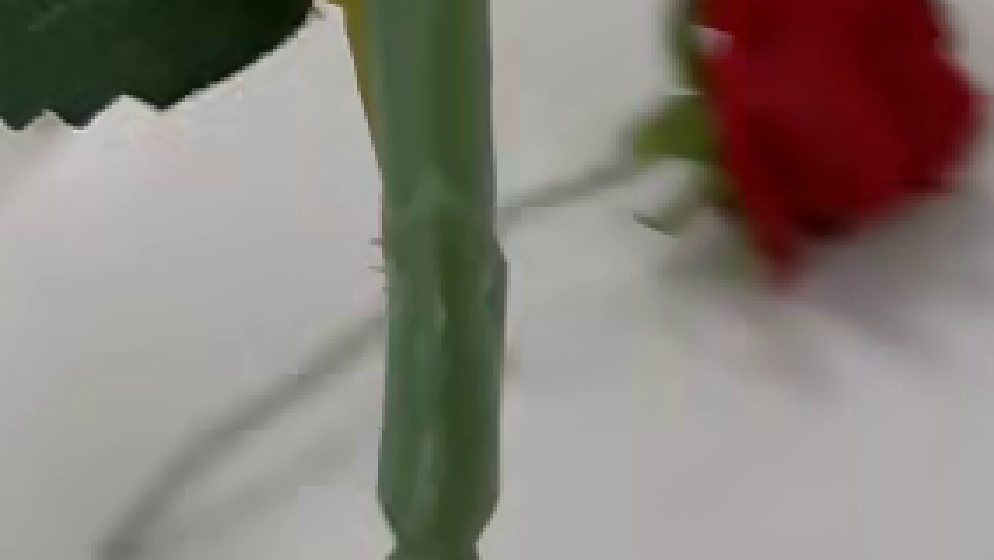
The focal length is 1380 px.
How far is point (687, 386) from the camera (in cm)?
36.2
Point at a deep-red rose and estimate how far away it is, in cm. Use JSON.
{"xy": [827, 85], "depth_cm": 31.1}
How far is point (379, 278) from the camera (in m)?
0.459
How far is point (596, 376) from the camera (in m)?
0.382
